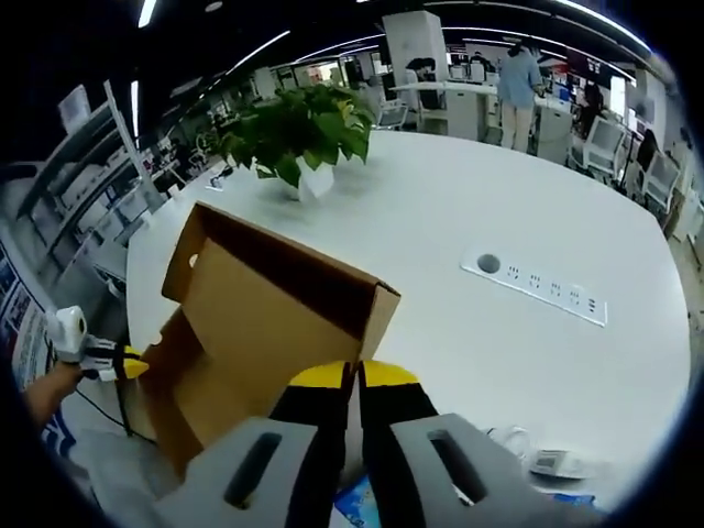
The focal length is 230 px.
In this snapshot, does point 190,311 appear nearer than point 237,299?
No

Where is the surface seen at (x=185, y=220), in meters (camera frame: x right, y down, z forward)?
(-0.683, -0.162, 0.757)

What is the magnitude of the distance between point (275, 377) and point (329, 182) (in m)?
0.526

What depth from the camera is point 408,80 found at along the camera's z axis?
3.718 meters

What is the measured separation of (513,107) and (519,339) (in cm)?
248.8

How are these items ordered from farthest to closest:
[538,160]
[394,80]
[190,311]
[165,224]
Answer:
[394,80] > [165,224] > [538,160] > [190,311]

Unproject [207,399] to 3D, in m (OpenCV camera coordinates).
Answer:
(-0.217, 0.208, 0.248)

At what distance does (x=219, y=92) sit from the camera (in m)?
3.980

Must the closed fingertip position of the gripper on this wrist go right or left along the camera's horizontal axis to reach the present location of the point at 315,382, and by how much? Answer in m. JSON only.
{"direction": "left", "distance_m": 0.027}

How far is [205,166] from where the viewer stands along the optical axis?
13.330ft

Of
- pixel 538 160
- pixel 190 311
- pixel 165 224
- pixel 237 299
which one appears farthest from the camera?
pixel 165 224

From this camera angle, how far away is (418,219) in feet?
1.433

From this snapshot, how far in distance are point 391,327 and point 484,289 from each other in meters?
0.150

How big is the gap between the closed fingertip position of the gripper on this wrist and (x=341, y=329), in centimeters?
3.4

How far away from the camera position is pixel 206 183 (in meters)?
1.039

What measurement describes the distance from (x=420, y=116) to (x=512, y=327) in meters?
4.126

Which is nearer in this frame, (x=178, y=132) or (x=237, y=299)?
(x=237, y=299)

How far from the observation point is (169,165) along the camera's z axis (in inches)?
142.62

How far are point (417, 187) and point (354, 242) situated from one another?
0.731ft

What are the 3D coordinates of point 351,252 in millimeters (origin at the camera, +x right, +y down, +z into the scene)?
(-3, -14, 413)

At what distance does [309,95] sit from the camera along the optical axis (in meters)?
0.393

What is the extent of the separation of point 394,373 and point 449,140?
33.52 inches

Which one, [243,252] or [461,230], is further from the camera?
[461,230]

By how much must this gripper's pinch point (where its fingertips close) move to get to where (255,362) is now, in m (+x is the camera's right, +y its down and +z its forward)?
(-0.095, 0.032, 0.046)

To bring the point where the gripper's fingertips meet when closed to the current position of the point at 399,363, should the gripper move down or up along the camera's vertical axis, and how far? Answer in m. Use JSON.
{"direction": "down", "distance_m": 0.072}

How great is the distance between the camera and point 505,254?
13.08 inches

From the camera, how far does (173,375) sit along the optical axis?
0.275m
